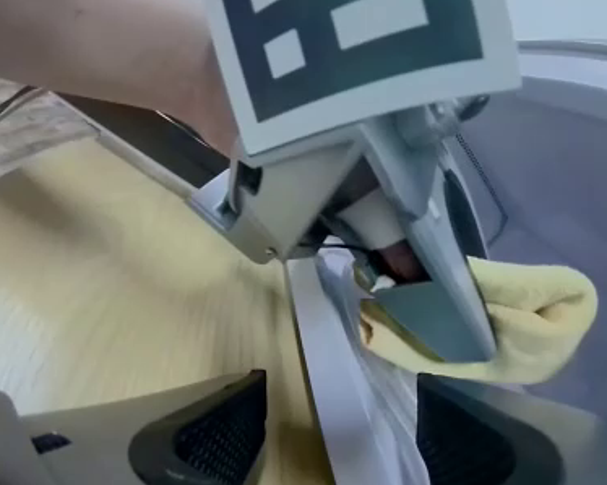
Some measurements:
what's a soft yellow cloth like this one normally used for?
wiping and cleaning things

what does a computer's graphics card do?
it processes and draws the images you see on the screen.

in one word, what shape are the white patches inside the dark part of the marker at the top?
squares

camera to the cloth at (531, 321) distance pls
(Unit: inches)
3.5 inches.

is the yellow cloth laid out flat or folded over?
the yellow cloth is folded over.

